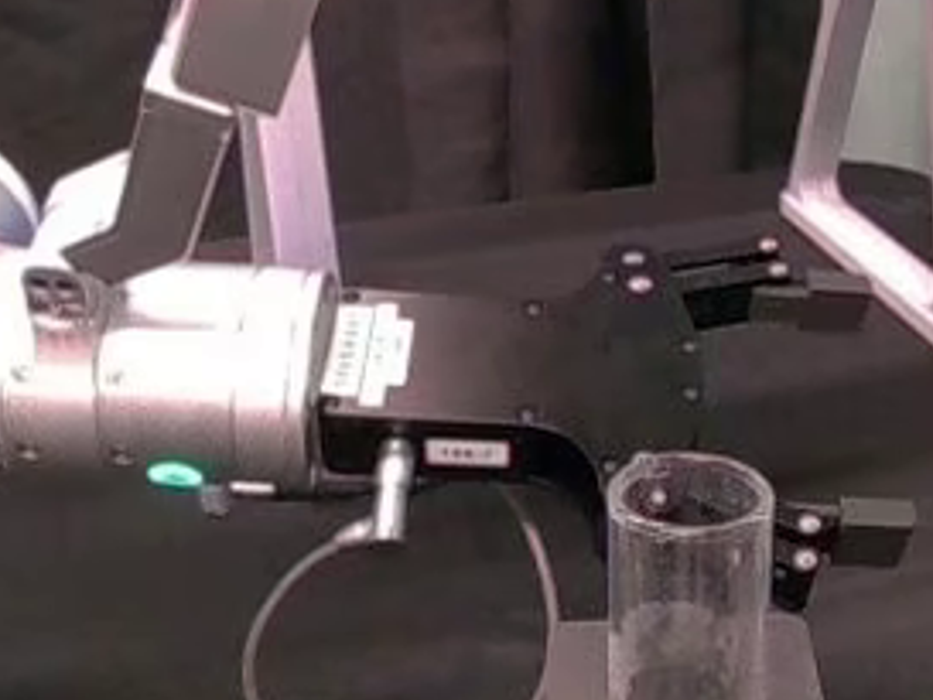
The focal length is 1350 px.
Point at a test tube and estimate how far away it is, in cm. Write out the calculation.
Position in the image: (688, 510)
Opposite edges: (610, 694), (763, 694)
Size in pixels = 763 − 610 = 153 px
Actual size ≈ 1.7 cm
Depth = focal length × actual size / size in pixels = 1350 × 1.7 / 153 = 15.0 cm
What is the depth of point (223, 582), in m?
0.454
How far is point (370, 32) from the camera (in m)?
1.109
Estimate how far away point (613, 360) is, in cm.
34.8
